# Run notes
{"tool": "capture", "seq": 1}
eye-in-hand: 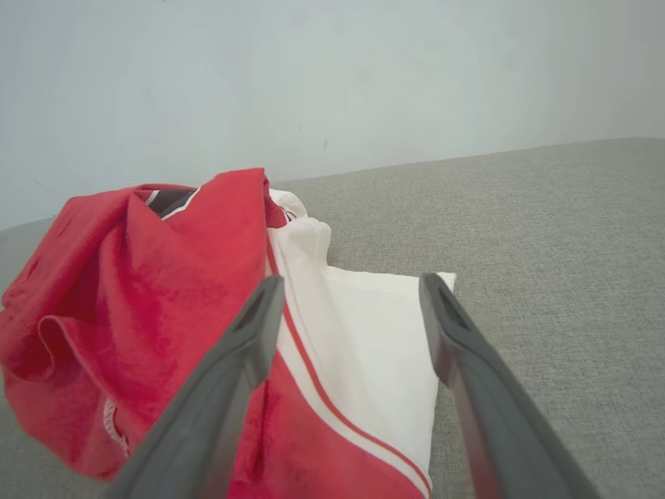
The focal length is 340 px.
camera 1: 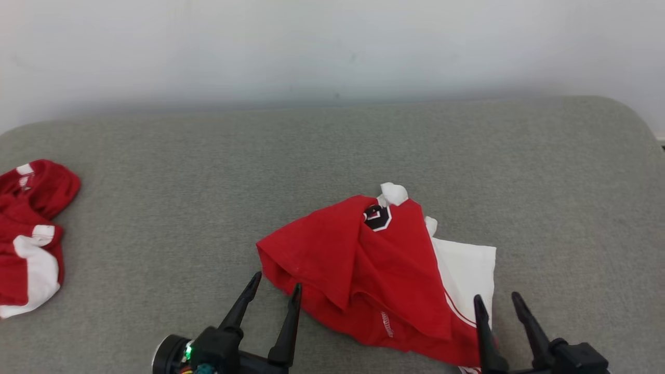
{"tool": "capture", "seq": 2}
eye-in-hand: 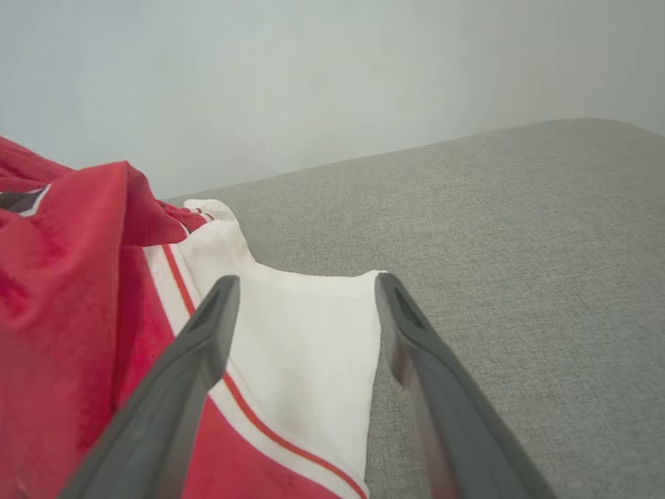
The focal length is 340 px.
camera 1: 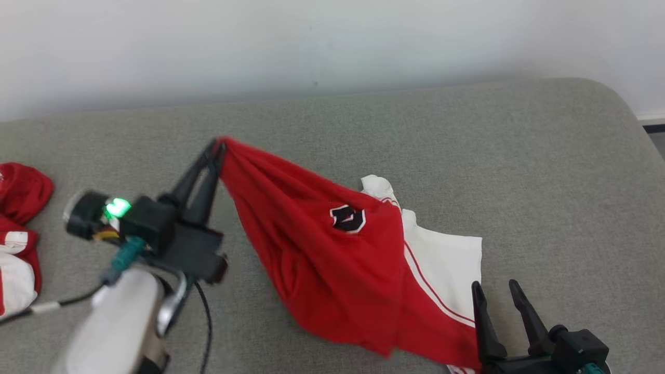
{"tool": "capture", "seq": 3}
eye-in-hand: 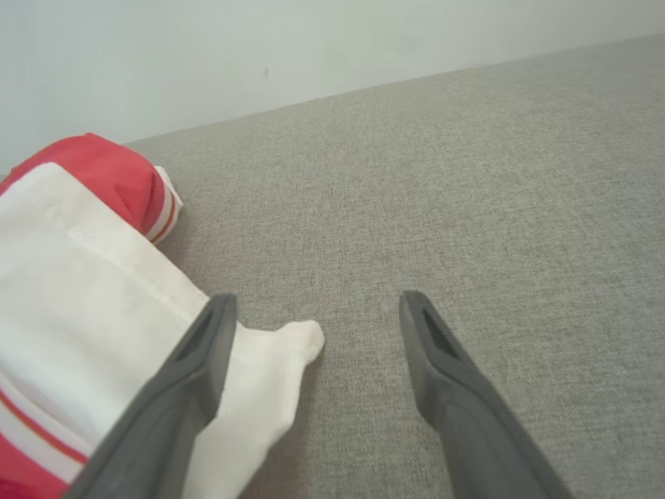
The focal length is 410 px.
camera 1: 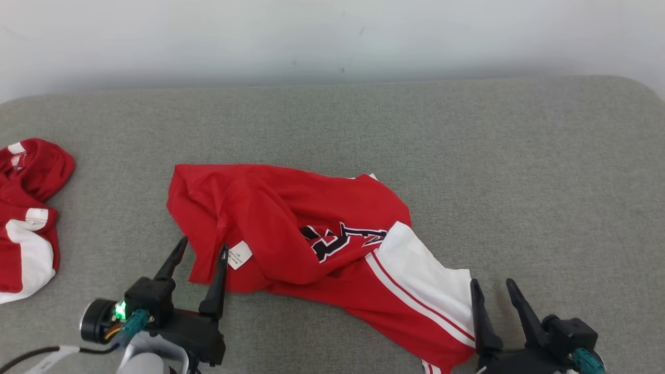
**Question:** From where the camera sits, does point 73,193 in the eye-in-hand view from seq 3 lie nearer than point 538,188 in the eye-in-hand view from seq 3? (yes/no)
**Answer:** yes

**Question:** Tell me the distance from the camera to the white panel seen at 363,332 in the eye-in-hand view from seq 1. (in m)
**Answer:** Estimated at 0.194 meters.

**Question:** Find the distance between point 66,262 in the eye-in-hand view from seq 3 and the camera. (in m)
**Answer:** I'd estimate 0.144 meters.

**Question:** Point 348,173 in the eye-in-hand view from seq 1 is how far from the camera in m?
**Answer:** 0.430 meters or so.

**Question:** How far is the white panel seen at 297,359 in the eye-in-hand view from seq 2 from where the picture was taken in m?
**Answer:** Depth: 0.181 meters.

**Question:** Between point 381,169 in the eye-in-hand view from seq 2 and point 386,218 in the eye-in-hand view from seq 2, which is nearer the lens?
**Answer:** Point 386,218 in the eye-in-hand view from seq 2 is closer.

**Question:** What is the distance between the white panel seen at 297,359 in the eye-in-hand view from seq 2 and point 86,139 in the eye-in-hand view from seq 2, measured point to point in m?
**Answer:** Close to 0.609 meters.

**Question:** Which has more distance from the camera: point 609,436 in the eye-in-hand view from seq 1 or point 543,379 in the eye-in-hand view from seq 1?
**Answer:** Point 543,379 in the eye-in-hand view from seq 1 is further.

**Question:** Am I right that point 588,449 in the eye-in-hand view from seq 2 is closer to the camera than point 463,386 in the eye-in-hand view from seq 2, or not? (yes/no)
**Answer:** no

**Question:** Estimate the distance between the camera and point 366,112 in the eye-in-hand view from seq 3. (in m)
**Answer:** Roughly 0.311 meters.

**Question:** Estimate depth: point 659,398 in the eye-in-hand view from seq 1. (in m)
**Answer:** It's roughly 0.129 meters from the lens.

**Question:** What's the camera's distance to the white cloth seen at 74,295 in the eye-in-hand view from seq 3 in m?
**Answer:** I'd estimate 0.136 meters.

